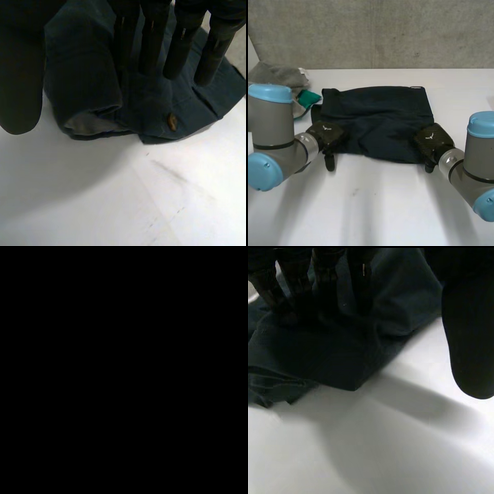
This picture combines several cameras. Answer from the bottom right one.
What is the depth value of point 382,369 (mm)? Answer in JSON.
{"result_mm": 205}
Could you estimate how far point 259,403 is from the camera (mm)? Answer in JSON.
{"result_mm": 219}
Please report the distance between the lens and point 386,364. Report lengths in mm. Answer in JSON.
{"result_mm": 208}
